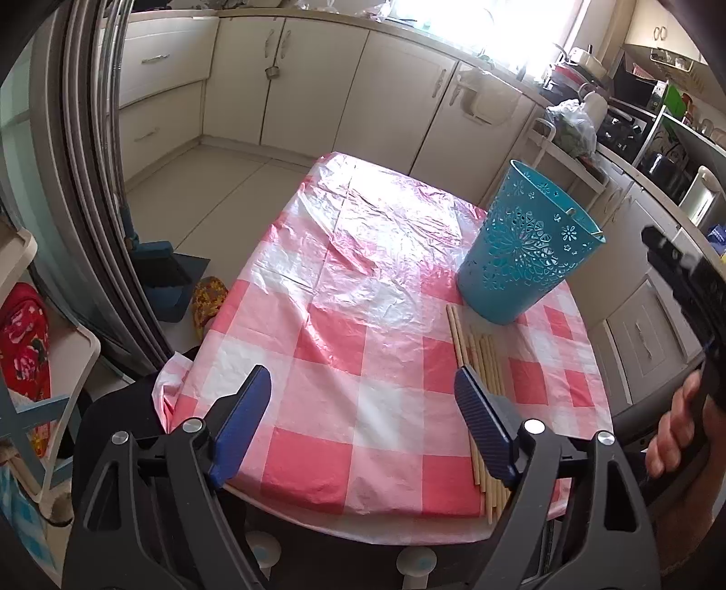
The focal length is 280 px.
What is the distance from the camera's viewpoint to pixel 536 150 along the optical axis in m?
0.81

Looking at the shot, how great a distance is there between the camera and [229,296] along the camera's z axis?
220 mm

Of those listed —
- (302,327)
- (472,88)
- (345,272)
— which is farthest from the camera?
(472,88)

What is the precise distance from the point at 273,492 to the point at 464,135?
1274mm

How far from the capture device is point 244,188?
1048mm

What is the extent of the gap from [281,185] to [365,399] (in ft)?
3.76

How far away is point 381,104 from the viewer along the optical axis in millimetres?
974

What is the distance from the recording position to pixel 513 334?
30.4 centimetres

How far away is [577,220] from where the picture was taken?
255 mm

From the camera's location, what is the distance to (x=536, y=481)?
1.84 inches

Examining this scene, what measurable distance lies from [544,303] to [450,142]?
0.95 meters

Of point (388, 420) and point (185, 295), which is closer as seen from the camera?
point (388, 420)

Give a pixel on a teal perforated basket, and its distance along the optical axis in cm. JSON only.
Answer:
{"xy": [522, 254], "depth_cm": 23.6}

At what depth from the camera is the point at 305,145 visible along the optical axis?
1175 mm

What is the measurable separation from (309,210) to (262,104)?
111.5cm

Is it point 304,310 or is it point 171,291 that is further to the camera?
point 171,291

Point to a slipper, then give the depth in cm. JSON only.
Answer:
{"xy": [209, 300], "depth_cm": 58.8}

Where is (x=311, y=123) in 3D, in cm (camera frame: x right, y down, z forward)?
(-22.5, -77.8, 108.1)

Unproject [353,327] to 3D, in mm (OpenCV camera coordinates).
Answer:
(-7, 29, 244)
